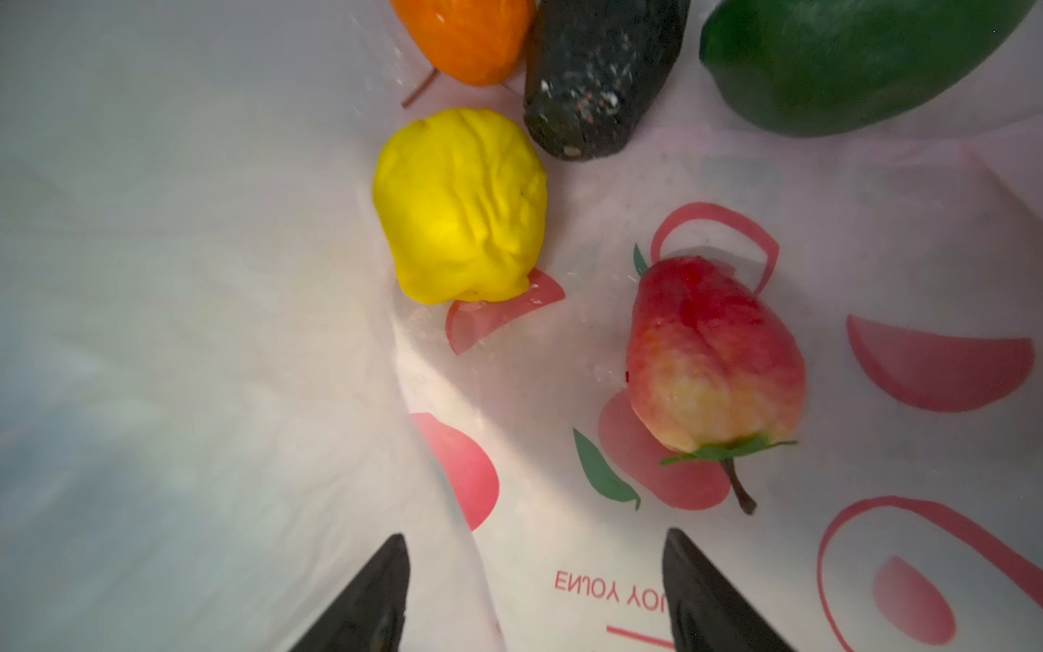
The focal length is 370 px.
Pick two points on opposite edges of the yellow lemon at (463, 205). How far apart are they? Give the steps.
Physical span ~ 6.4 cm
Edge pixels: (376, 209), (547, 202)
Apparent span = sqrt((547 - 376)**2 + (209 - 202)**2) = 171 px
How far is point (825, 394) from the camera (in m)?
0.150
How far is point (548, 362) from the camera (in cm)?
17.7
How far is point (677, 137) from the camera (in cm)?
16.0
